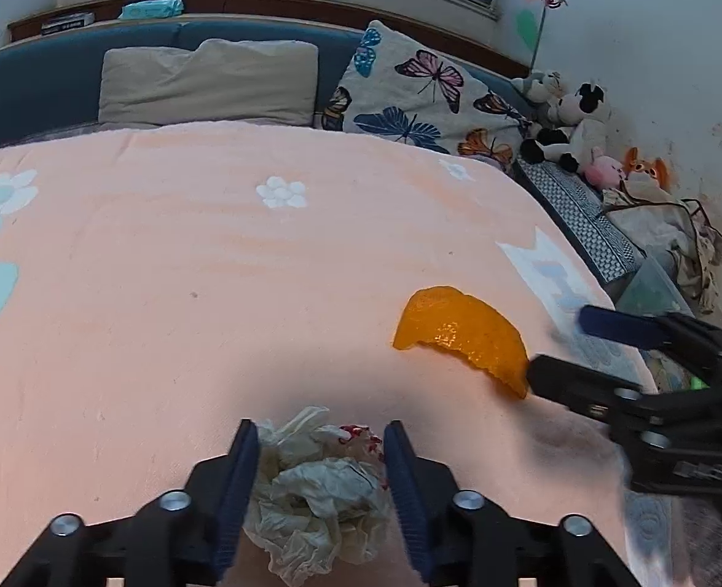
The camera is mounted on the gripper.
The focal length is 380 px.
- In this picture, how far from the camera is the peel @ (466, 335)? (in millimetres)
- 200 mm
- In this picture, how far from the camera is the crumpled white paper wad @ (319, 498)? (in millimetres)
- 104 mm
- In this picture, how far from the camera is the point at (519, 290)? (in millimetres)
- 282 mm
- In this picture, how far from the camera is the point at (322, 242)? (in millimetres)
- 252 mm
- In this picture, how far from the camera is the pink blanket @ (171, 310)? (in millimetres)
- 182 mm
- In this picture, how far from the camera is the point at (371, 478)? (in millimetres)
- 115 mm
